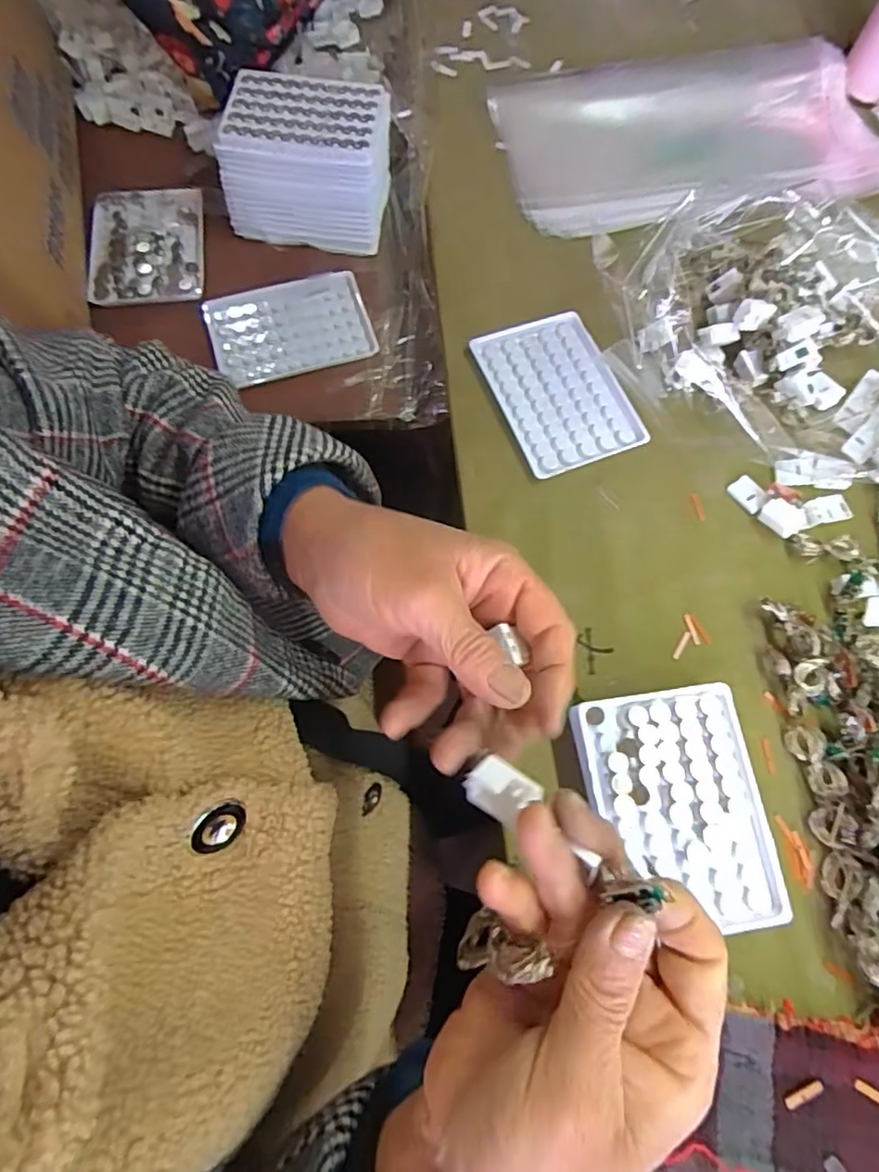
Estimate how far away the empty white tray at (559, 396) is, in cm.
45.8
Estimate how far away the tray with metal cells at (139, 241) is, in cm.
53.2
